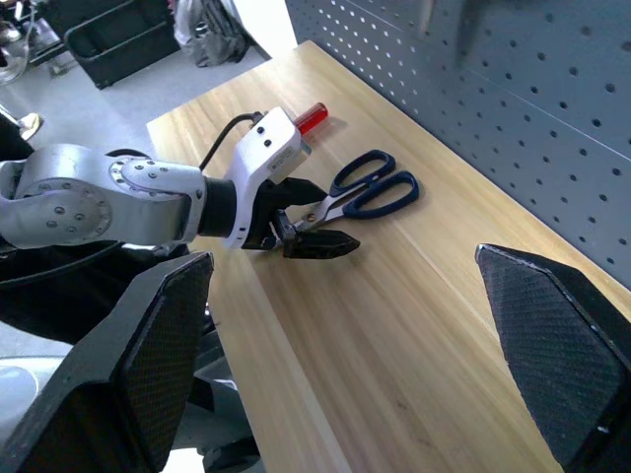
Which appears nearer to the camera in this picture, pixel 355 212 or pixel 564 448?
pixel 564 448

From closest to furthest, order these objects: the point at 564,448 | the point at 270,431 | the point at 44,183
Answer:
the point at 564,448, the point at 44,183, the point at 270,431

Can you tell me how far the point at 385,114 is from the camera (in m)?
0.465

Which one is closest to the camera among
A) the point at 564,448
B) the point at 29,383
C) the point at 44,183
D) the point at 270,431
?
the point at 564,448

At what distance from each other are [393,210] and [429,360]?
146 mm

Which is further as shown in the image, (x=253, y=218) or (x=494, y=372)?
(x=253, y=218)

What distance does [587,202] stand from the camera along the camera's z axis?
0.293 meters

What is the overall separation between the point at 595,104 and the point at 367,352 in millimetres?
229

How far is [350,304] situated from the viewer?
333 mm

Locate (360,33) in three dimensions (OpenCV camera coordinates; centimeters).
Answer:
(6.2, -25.6, 49.1)

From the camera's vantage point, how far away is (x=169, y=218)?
29.6cm

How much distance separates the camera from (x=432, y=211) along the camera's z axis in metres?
0.365

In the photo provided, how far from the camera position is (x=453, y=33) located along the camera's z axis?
12.91 inches

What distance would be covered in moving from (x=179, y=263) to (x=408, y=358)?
24.4 centimetres

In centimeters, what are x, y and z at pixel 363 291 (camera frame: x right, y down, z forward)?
(4.5, 4.9, 33.7)

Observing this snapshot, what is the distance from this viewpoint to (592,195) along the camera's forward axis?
0.938 feet

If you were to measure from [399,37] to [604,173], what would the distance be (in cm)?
25.0

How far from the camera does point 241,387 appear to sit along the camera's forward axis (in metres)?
0.317

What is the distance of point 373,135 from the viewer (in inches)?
17.71

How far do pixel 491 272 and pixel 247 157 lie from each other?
0.241m

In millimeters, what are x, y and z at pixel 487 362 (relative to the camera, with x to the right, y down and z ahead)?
(125, 90, 275)

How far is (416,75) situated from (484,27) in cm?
13.6

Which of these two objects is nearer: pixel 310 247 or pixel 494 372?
pixel 494 372
